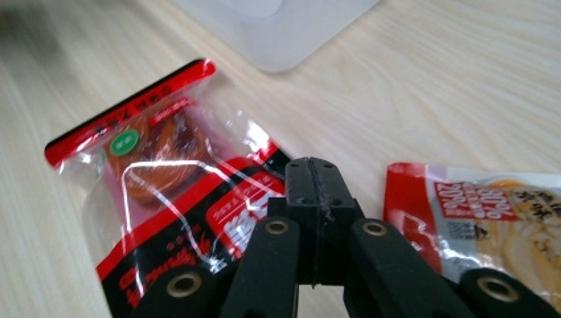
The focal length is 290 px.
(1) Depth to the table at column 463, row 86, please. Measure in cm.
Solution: Approximately 18.1 centimeters.
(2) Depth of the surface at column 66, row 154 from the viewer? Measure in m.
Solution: Roughly 0.174 meters.
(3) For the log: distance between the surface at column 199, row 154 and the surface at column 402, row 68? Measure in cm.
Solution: I get 14.4 centimeters.
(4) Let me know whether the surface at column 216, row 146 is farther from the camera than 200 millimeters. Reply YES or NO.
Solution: NO.
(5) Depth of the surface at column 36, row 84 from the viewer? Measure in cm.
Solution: It's about 22.9 centimeters away.
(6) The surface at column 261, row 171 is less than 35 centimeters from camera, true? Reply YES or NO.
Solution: YES.
